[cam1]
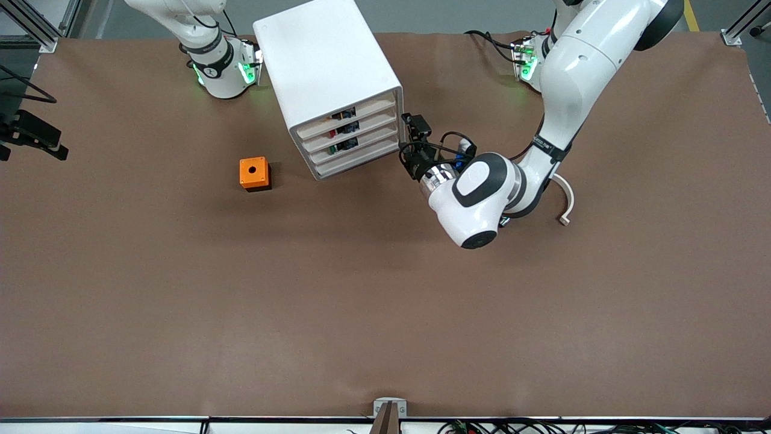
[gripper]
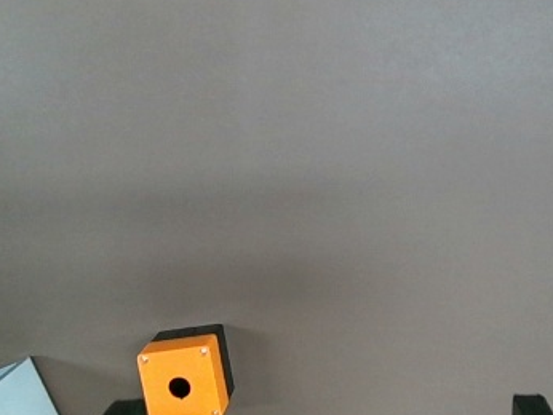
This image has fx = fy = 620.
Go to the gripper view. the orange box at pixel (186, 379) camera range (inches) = 24.9
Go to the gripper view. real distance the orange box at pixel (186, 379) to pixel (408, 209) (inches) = 11.0
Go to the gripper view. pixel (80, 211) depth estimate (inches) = 27.0
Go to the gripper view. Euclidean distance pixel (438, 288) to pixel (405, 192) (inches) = 4.3
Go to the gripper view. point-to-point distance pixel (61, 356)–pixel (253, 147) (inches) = 12.3
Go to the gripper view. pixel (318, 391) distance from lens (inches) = 27.0
